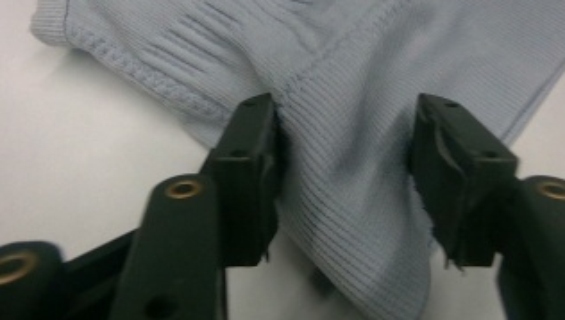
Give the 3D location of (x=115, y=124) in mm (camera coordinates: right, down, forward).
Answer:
(-51, -11, 124)

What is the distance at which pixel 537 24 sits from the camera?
117 millimetres

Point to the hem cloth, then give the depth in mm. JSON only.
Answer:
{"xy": [362, 42], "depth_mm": 101}

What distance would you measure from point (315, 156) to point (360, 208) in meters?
0.016

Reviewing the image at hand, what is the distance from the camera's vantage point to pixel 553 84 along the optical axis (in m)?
0.115

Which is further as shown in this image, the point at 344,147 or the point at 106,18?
the point at 106,18

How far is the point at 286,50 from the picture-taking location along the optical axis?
0.103 meters

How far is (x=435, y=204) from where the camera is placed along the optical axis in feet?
0.268

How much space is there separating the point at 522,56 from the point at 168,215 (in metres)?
0.111

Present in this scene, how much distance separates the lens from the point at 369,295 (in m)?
0.083

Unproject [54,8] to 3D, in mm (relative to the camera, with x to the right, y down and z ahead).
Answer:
(-64, -43, 113)

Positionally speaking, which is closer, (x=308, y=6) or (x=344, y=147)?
(x=344, y=147)

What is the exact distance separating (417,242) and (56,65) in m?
0.127

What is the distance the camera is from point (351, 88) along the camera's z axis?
3.75 inches

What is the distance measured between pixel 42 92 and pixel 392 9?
113mm

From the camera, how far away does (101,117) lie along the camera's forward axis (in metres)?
0.125

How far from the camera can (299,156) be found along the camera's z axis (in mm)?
91

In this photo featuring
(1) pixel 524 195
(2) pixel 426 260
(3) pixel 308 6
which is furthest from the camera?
(3) pixel 308 6
